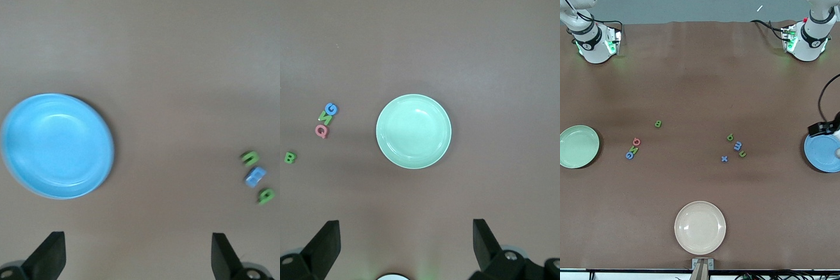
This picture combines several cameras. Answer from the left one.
Question: How far across, left or right, is the blue plate at (57,145) from the jaws? Roughly is fine.
Answer: 7 in to the left

Question: quick one: wrist camera frame, up or down for the fingers to point at the blue plate at (57,145)
Answer: Up

Question: What distance along the pointing axis separates the jaws from the blue plate at (57,145)? Roughly is fine.
Answer: 12 in

